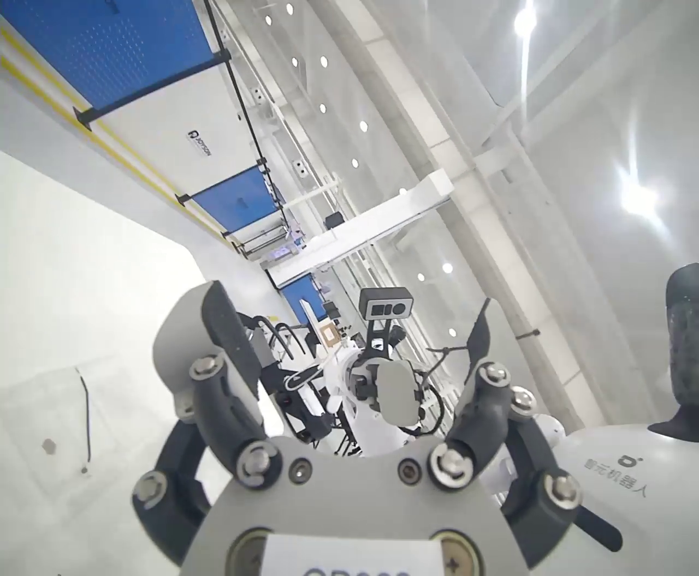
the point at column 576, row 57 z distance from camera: 2.521 meters
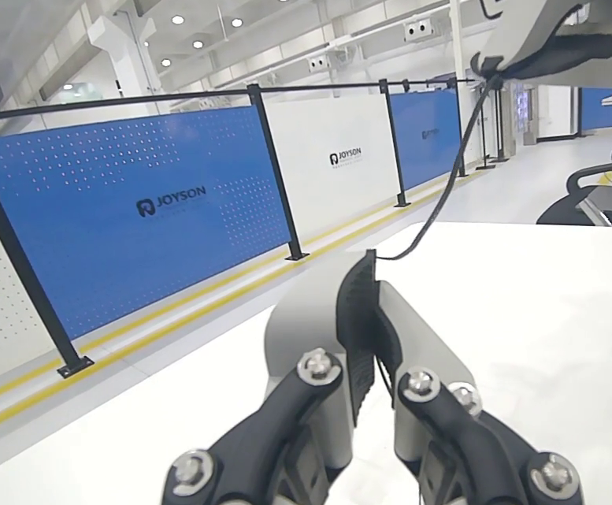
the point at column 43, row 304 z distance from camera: 1.813 meters
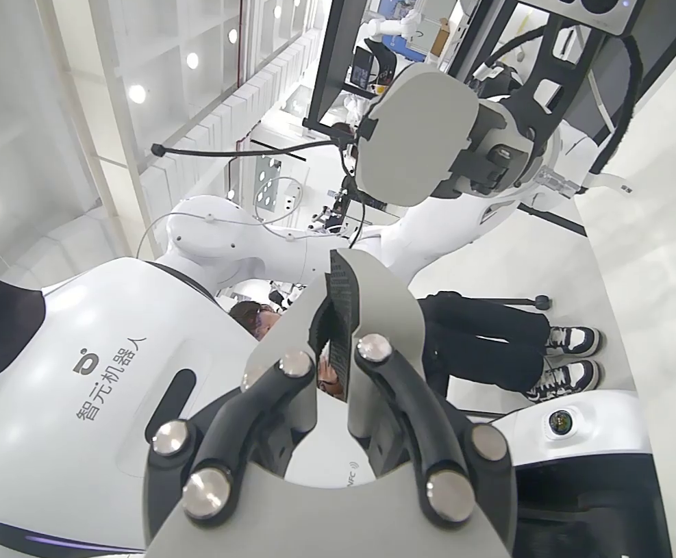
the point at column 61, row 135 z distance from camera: 2.422 meters
